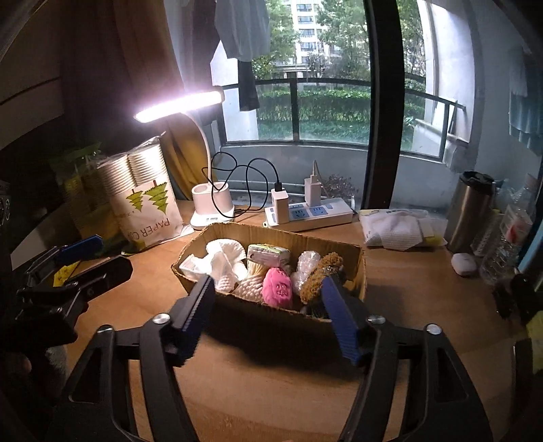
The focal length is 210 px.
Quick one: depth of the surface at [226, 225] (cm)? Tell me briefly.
Roughly 36.4 cm from the viewpoint.
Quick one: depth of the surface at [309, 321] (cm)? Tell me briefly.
Roughly 21.0 cm from the viewpoint.
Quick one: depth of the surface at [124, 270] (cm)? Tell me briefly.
Roughly 11.6 cm from the viewpoint.
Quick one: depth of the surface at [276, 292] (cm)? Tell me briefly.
Roughly 23.4 cm from the viewpoint.
